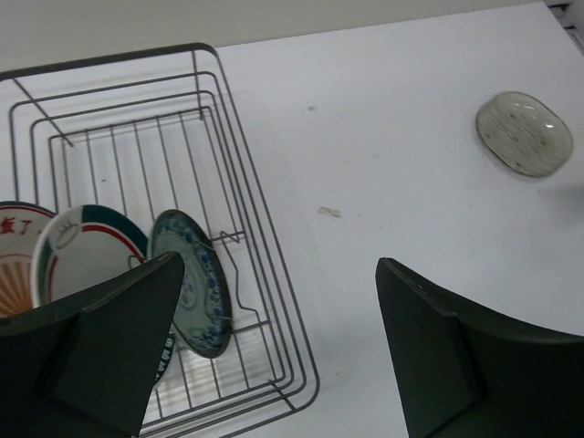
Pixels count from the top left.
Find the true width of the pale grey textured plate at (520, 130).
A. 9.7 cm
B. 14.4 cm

B

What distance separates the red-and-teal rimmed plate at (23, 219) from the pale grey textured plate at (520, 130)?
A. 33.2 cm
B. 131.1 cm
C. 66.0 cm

C

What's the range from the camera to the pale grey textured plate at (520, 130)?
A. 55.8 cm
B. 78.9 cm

A

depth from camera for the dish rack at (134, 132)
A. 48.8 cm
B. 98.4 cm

A

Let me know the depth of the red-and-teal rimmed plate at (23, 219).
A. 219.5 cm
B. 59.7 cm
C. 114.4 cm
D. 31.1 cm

D

